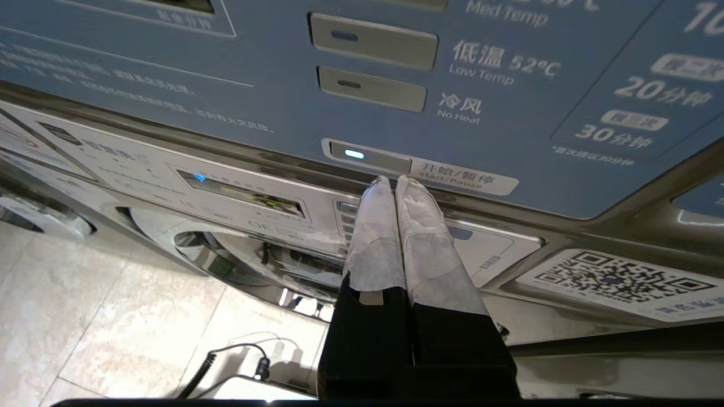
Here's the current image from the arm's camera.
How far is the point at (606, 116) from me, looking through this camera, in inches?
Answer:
3.2 inches
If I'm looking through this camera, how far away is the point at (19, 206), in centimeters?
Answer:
60.2 centimeters
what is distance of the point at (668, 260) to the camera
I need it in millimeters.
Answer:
148 millimeters
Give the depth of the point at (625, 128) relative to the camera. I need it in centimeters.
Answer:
8.4 centimeters
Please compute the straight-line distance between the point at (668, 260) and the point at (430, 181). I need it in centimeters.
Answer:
10.7 centimeters
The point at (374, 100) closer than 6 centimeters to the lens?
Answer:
No
